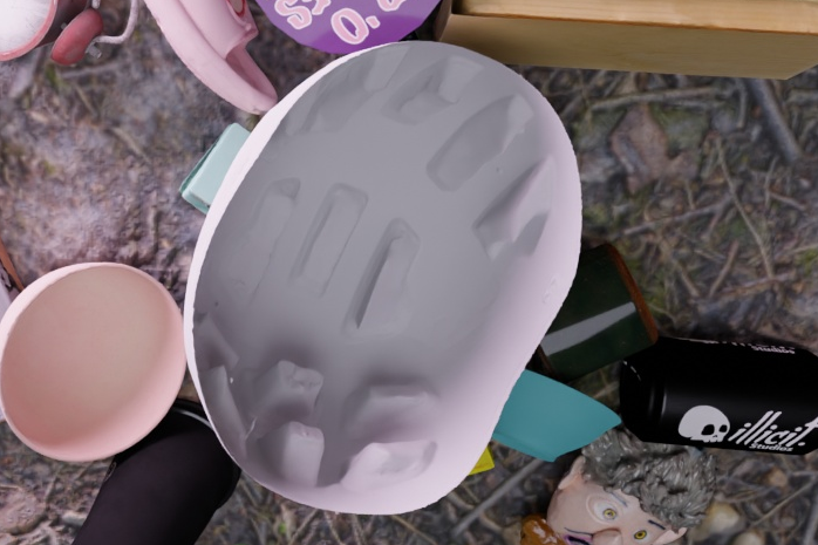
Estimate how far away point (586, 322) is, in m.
0.759
